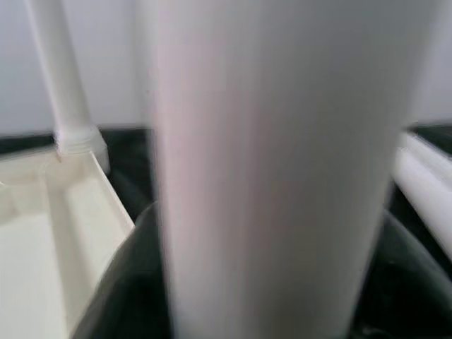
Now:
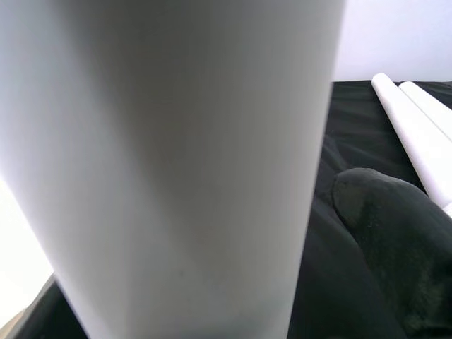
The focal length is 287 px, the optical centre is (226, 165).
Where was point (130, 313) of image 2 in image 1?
out of view
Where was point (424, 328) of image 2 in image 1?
on the gripper
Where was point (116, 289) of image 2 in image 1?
out of view
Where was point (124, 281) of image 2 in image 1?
out of view
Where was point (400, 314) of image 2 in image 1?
on the gripper
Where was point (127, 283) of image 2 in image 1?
out of view
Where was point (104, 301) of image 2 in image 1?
out of view
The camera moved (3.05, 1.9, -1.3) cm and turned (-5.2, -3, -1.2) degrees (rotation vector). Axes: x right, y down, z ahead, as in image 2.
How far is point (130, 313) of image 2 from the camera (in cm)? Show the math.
In image 1: out of view, so can't triangulate
Depth ≈ 6.5 cm
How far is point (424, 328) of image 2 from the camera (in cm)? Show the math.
In image 1: it moves with the camera, so can't triangulate
Depth ≈ 6.0 cm
